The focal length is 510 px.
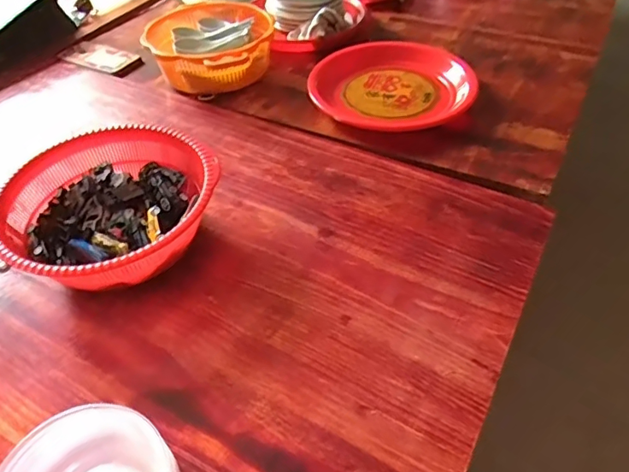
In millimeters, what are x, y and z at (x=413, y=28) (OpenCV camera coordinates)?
(186, -390, 958)

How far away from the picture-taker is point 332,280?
1.848 ft

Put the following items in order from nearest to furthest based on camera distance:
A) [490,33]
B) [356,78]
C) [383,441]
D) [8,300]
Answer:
1. [383,441]
2. [8,300]
3. [356,78]
4. [490,33]

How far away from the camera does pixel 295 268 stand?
0.579 metres

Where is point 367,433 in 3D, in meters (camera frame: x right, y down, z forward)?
(0.046, 0.174, 0.447)

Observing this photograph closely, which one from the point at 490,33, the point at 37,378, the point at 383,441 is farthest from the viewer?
the point at 490,33

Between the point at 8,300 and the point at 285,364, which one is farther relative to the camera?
the point at 8,300

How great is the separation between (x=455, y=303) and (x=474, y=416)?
0.405 feet

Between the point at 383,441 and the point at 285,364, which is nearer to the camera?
the point at 383,441

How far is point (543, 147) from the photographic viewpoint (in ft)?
2.313

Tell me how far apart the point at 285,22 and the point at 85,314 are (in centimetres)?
65.9

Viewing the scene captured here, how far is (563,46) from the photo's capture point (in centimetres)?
87.4

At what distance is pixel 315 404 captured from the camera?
46.7cm

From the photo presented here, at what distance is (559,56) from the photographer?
0.856 metres

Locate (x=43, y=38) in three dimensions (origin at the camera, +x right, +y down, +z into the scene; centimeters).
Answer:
(-53.9, -39.1, 101.3)

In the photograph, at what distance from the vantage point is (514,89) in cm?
81.9

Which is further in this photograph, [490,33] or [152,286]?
[490,33]

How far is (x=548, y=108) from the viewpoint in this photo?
2.515 feet

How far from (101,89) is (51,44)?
0.748ft

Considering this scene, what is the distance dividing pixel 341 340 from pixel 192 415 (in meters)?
0.157

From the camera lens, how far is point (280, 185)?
2.227ft

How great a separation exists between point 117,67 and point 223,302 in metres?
0.591

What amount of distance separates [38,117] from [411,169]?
0.620 meters
